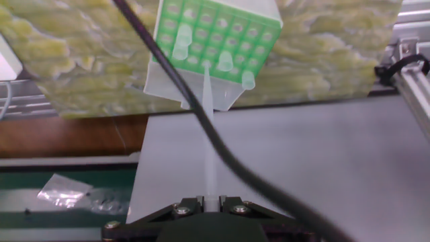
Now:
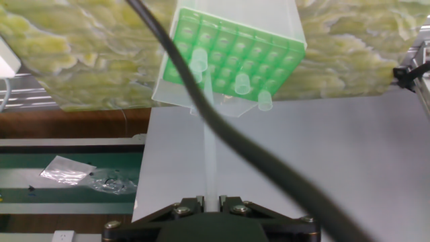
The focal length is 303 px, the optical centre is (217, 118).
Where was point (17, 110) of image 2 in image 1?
[17, 118]
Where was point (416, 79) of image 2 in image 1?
[396, 75]
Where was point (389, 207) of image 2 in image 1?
[384, 209]
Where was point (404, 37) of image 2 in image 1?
[379, 35]
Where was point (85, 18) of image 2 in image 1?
[84, 21]
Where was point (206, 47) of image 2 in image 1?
[190, 23]
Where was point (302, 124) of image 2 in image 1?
[294, 132]
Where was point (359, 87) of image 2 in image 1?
[344, 88]
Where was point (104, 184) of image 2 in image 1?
[101, 205]
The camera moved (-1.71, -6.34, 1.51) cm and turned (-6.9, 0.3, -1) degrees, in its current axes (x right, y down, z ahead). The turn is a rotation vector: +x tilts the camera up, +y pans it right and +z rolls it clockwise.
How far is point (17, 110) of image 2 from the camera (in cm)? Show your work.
Match in image 1: (17, 118)
Lens distortion: small
With the camera's turn undone = (17, 118) rotated by (6.9, -0.3, 1) degrees = (13, 78)
Shift in y = 78 − 110 = -32 px
Pixels from centre = 78 − 118 = -40 px
Depth = (focal length × move down − pixels from centre × move ahead) ÷ shift = (303 × (-6.34) − (-40) × 1.51) ÷ (-32) = (-1921.02 − (-60.4)) ÷ (-32) = -1860.62 ÷ (-32) = 58.1 cm
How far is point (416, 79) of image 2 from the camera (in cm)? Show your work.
Match in image 1: (396, 75)
Lens distortion: small
With the camera's turn undone = (396, 75) rotated by (6.9, -0.3, 1) degrees = (399, 40)
Shift in y = 40 − 79 = -39 px
Pixels from centre = 40 − 118 = -78 px
Depth = (focal length × move down − pixels from centre × move ahead) ÷ shift = (303 × (-6.34) − (-78) × 1.51) ÷ (-39) = (-1921.02 − (-117.78)) ÷ (-39) = -1803.24 ÷ (-39) = 46.2 cm
